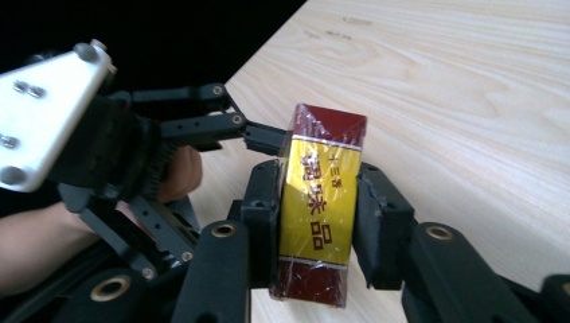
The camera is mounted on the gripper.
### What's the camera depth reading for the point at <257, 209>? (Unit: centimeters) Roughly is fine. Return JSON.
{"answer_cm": 7}

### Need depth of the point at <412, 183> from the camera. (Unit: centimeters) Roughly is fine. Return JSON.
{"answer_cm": 20}

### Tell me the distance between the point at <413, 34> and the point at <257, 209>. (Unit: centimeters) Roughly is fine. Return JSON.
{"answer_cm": 28}

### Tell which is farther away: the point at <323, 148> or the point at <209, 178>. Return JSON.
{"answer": "point at <209, 178>"}

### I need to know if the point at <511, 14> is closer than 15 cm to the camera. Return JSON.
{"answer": false}

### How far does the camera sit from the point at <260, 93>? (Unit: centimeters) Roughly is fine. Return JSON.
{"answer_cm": 38}

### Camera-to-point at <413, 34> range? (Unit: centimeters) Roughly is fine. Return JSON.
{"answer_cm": 28}

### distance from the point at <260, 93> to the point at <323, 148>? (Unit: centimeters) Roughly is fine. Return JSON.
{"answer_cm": 31}

